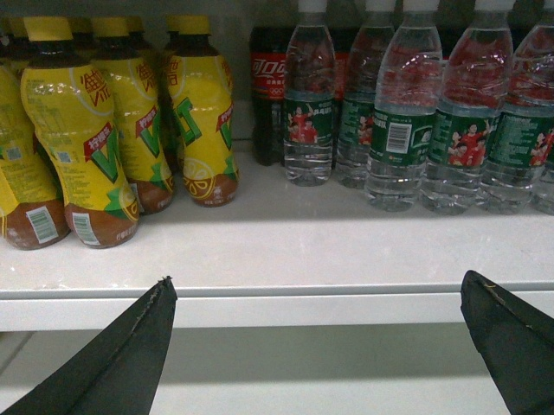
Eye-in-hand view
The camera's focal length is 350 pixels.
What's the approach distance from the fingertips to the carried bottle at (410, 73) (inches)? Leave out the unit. 11.3
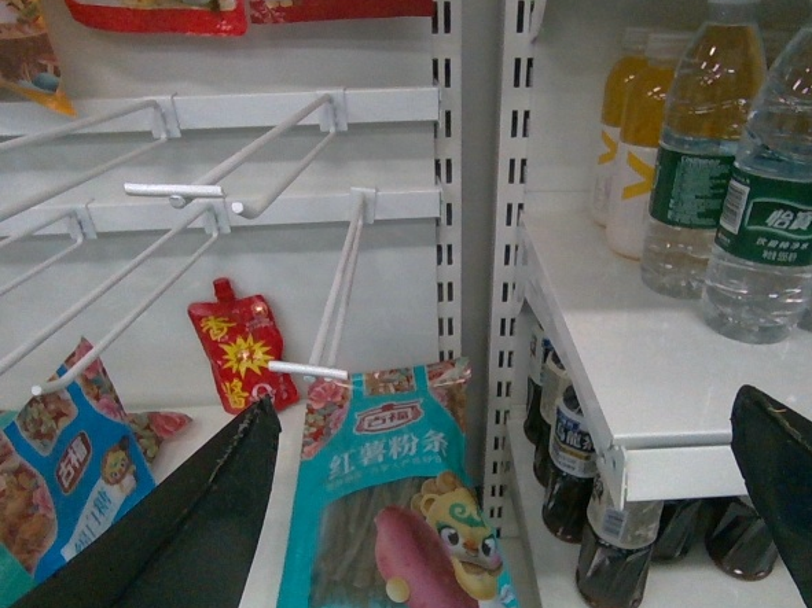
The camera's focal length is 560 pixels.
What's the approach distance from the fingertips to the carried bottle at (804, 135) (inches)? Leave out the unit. 9.5
